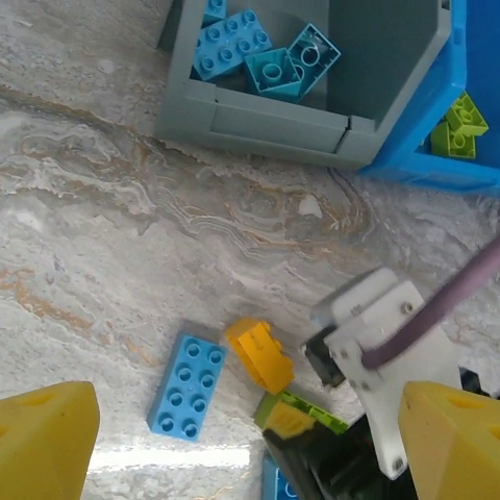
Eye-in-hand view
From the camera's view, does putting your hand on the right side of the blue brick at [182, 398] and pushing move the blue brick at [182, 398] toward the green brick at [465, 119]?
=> No.
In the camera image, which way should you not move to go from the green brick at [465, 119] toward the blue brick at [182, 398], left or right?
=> Right.
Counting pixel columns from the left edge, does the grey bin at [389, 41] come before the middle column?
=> No.
